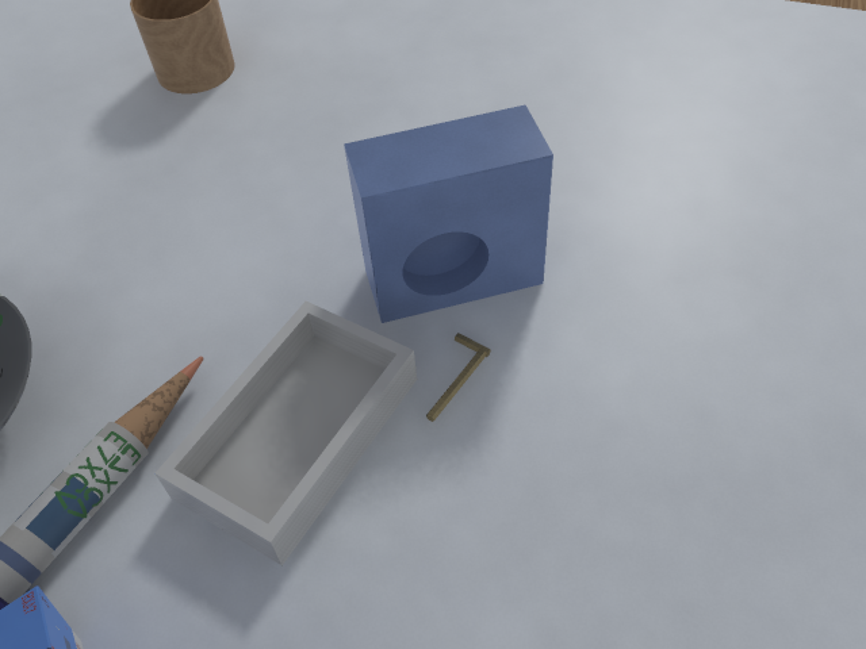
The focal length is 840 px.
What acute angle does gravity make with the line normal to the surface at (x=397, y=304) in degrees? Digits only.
90

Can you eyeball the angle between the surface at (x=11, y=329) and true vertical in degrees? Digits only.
43

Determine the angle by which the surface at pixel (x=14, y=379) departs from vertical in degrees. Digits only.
48

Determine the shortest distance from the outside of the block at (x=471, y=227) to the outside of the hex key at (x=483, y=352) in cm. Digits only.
1.4

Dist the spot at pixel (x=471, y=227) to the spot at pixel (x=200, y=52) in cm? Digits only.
19.0

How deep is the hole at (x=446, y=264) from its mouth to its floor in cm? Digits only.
1.0

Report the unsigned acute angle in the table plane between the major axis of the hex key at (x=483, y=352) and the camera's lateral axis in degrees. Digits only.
55

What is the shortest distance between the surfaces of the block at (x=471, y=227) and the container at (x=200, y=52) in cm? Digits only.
14.9

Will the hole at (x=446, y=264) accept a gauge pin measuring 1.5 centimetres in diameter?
yes

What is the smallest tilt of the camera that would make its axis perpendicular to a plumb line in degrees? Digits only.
52

